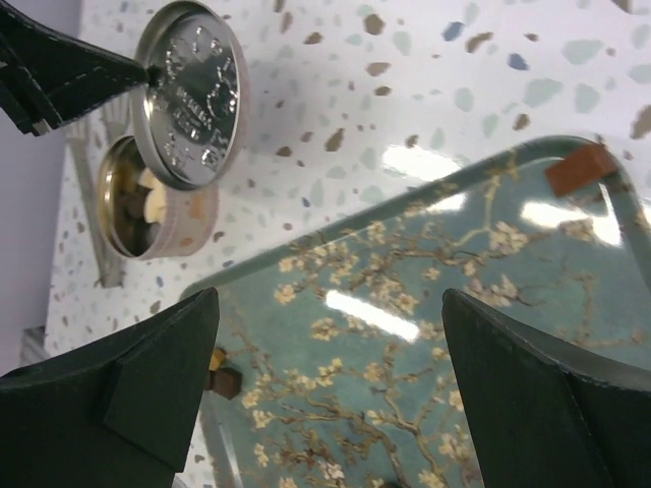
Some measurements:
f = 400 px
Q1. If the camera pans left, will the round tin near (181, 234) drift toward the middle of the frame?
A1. Yes

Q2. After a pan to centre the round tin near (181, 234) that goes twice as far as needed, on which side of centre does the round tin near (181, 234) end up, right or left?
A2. Right

